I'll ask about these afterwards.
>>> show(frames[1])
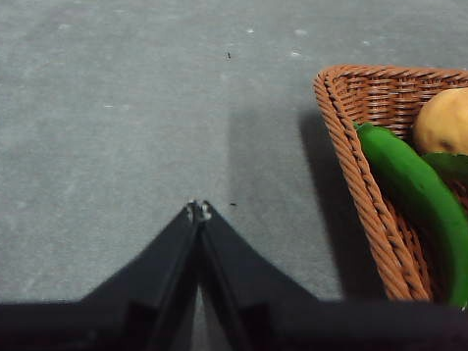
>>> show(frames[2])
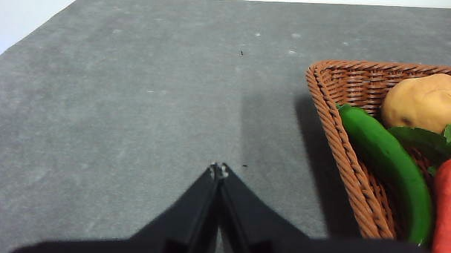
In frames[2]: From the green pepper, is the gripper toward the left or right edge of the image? left
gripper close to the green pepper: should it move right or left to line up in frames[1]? right
